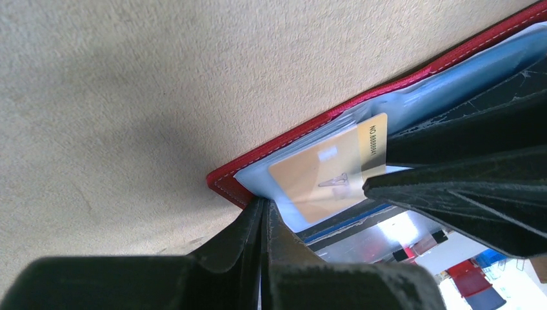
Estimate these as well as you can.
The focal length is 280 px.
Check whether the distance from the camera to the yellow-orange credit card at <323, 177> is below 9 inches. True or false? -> True.
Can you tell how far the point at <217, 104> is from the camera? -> 3.4 inches.
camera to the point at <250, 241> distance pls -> 3.4 inches.
